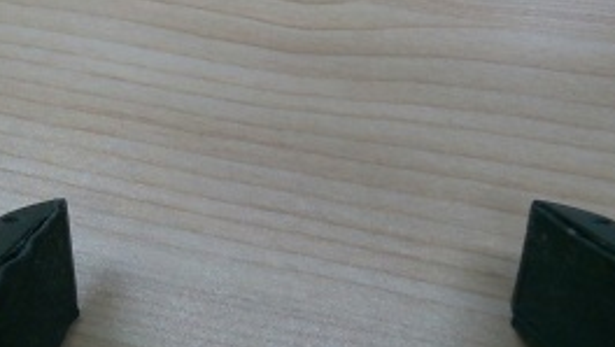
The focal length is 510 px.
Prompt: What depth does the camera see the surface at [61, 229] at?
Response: Approx. 78 millimeters

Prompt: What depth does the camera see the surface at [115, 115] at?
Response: Approx. 117 millimeters

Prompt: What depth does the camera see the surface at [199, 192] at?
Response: Approx. 108 millimeters

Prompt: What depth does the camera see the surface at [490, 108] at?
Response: Approx. 125 millimeters

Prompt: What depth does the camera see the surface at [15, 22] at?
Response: Approx. 130 millimeters

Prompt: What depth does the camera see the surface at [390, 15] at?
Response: Approx. 139 millimeters

